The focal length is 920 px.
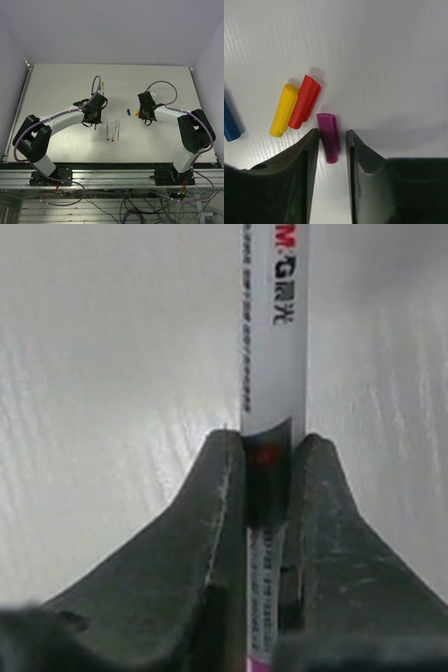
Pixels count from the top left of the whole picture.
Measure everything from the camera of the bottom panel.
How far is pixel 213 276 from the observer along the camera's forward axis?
18.6 centimetres

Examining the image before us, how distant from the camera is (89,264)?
7.32 inches

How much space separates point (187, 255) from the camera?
7.27 inches

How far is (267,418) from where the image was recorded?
0.435 feet

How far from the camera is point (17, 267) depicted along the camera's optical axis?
0.187 meters

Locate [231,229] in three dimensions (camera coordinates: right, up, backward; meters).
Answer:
(0.002, 0.044, -0.182)

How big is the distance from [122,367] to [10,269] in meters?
0.030

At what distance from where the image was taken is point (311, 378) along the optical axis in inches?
7.69

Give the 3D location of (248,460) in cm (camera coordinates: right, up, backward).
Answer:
(0.4, -0.2, -13.3)

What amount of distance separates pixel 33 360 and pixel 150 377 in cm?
2.4

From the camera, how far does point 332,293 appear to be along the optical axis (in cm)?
18.7

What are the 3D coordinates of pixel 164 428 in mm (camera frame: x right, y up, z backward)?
(-13, 5, -202)

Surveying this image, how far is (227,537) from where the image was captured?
0.103 meters

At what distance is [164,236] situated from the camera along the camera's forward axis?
7.20 inches
